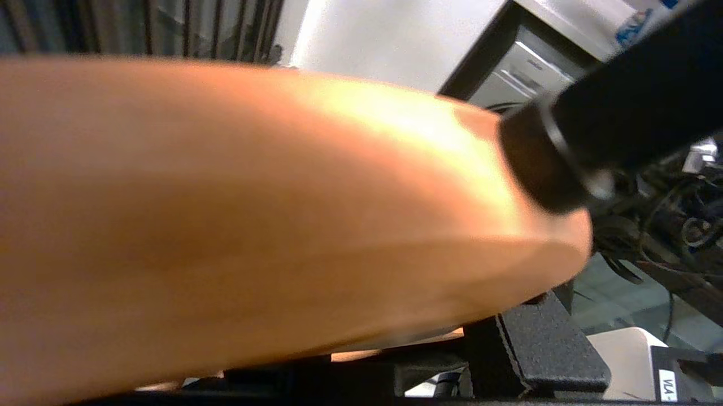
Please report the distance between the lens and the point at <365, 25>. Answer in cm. Estimated at 136.4 cm.
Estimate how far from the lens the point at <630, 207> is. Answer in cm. Its depth is about 50.7 cm.
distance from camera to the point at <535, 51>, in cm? It's 118.6 cm away.
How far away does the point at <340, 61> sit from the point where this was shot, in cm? 150.2 cm from the camera.
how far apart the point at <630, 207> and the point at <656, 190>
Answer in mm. About 37 mm apart.
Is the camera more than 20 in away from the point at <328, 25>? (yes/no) Yes.
